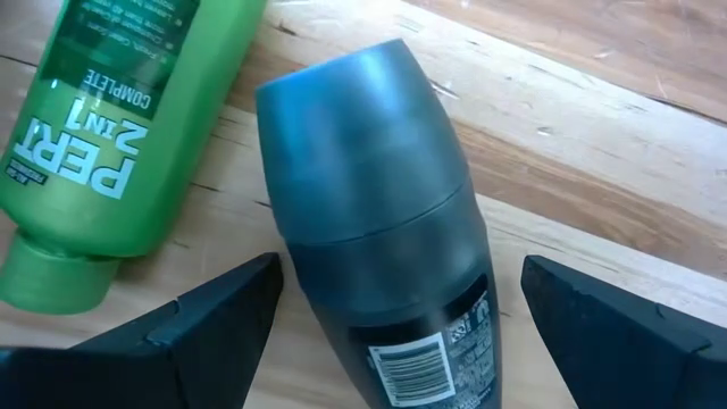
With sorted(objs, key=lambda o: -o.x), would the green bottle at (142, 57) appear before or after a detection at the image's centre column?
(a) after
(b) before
a
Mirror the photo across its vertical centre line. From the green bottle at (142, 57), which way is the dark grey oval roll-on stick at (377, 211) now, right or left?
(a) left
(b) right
a
